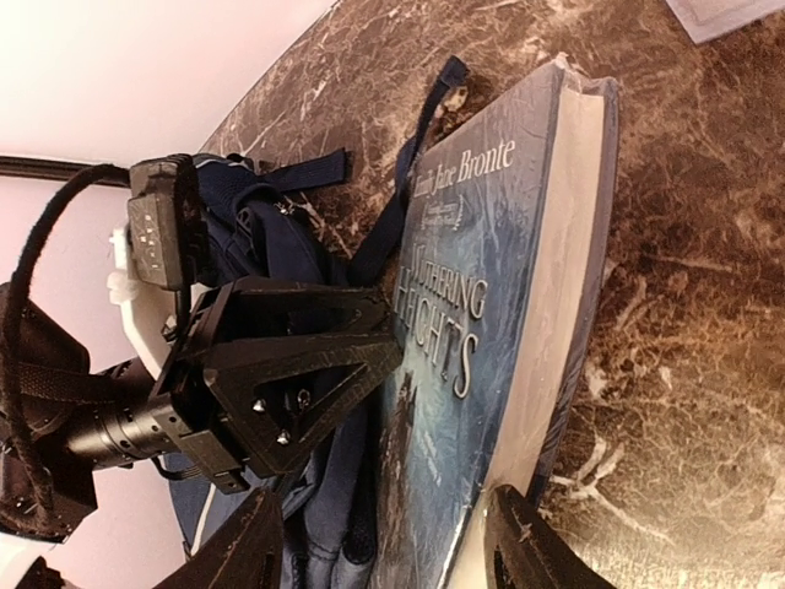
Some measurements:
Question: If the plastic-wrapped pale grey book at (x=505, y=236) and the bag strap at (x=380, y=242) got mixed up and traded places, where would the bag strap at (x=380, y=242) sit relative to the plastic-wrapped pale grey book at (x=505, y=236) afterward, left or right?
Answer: right

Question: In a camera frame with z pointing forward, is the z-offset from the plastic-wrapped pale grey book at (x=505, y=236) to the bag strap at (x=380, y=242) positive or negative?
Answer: positive

